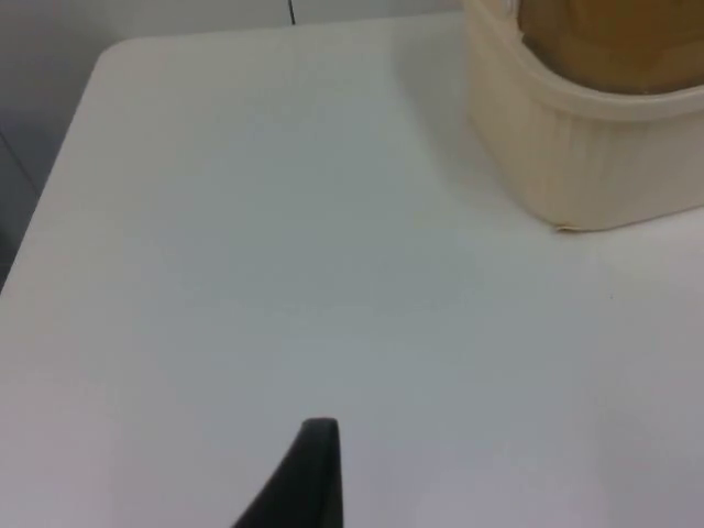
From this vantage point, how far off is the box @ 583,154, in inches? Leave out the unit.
18.0
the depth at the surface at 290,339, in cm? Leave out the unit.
46.9
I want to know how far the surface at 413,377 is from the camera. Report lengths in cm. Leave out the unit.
44.0
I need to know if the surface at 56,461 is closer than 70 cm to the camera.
Yes
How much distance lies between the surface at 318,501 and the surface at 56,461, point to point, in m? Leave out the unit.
0.388
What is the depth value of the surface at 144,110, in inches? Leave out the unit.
26.2
